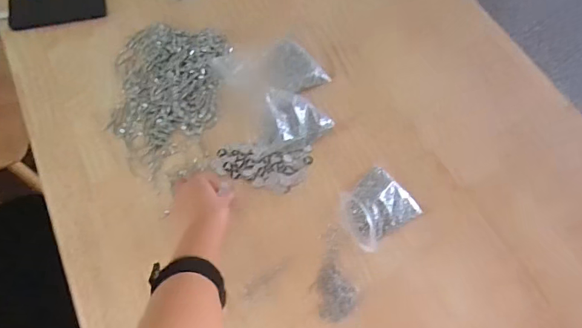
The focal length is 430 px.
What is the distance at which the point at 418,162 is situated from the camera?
0.650 m

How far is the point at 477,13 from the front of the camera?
819mm

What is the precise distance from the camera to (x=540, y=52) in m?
1.824

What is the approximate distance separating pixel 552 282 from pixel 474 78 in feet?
1.164

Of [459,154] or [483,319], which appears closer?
[483,319]

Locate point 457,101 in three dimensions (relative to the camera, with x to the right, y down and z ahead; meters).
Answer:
(0.280, -0.104, 0.729)

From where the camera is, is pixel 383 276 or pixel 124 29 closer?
pixel 383 276

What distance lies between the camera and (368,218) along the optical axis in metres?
0.563

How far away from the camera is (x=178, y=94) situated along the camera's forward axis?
0.665m

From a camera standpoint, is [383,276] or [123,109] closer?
[383,276]

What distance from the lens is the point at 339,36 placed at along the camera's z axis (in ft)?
2.523

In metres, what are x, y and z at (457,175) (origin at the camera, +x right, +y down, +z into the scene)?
(0.247, 0.017, 0.644)

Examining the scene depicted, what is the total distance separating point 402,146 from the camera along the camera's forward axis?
664 mm

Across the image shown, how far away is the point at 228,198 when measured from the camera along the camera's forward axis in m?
0.593

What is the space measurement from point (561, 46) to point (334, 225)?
5.501ft

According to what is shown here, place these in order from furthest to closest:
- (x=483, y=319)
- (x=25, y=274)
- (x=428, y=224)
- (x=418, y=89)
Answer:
(x=25, y=274) → (x=418, y=89) → (x=428, y=224) → (x=483, y=319)

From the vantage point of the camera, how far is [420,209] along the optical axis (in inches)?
23.99

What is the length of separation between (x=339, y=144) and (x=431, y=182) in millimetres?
144

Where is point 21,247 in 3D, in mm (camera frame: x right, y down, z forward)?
(-590, 183, 948)

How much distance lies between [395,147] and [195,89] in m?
0.322

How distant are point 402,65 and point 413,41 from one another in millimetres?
65

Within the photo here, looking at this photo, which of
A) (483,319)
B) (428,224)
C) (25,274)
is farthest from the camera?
(25,274)

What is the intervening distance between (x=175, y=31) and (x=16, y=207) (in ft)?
1.872
